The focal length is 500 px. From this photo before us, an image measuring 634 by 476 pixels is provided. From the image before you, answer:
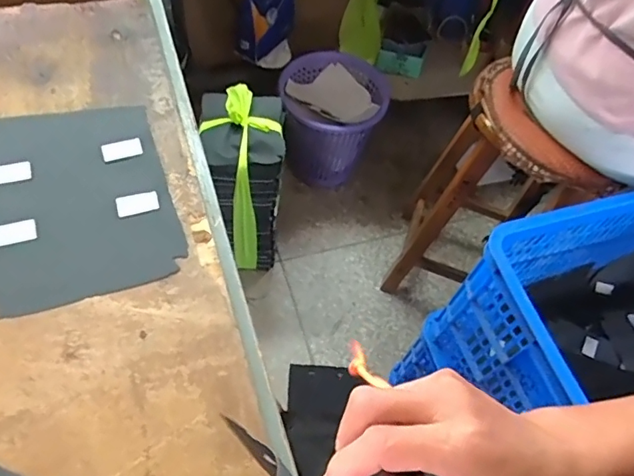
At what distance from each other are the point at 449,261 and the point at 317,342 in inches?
18.01

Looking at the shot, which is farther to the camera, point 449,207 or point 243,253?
point 243,253

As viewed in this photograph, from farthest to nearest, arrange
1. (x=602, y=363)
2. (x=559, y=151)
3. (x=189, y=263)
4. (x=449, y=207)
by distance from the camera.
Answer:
1. (x=449, y=207)
2. (x=602, y=363)
3. (x=559, y=151)
4. (x=189, y=263)

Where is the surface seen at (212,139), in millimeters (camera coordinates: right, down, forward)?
(-214, -202, 1022)

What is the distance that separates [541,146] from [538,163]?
1.34 inches

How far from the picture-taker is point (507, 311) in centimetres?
67.1

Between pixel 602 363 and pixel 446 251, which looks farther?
pixel 446 251

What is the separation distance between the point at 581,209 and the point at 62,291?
65.2 centimetres

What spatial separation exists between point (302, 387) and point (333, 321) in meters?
0.181

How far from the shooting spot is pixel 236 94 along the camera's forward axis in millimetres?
1029

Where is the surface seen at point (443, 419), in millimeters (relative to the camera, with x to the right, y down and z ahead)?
(57, 82, 228)

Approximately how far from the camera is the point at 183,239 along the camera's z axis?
449mm

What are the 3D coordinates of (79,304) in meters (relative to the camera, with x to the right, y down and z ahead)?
(-0.192, 0.054, 0.403)

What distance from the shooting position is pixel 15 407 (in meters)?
0.355

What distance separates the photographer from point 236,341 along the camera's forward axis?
405 mm

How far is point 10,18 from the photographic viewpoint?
0.598m

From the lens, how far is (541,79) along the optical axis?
789 mm

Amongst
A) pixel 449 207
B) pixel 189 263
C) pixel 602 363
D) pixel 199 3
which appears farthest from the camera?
pixel 199 3

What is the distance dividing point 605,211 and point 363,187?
2.706 ft

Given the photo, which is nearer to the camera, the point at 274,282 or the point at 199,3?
the point at 274,282

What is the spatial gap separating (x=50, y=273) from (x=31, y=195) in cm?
8.5

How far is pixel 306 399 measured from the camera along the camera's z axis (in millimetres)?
1175

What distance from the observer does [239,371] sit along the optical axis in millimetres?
392
